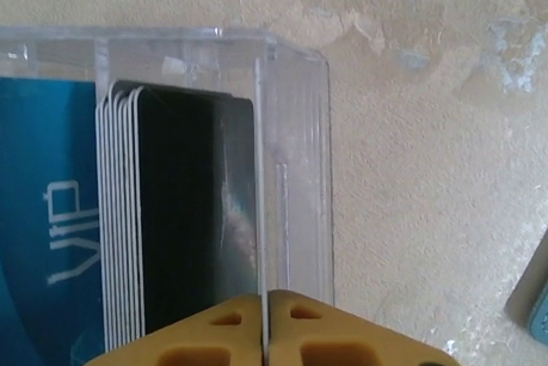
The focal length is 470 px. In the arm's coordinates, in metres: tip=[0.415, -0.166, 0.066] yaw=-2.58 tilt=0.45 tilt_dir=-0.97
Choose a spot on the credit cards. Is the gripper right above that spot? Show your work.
Credit cards: pixel (194, 205)
Spot straight below the gripper: (265, 257)
Offset right in the image ≈ -0.014 m
Offset up in the image ≈ 0.021 m
Image right, in the arm's axes = (cos(yaw), sin(yaw)) = (cos(-2.58), sin(-2.58)) = (-0.846, -0.533)
Image up, in the arm's axes = (-sin(yaw), cos(yaw)) = (0.533, -0.846)
Move = offset right * image right + offset up * image up = -0.014 * (-0.846, -0.533) + 0.021 * (0.533, -0.846) = (0.023, -0.010) m
Target = tip + move = (0.415, -0.166) + (0.023, -0.010) = (0.438, -0.176) m
Distance to move = sqrt(0.023^2 + (-0.010)^2) = 0.025 m
Lined up (within 0.02 m)? 0.025 >= 0.02, so no
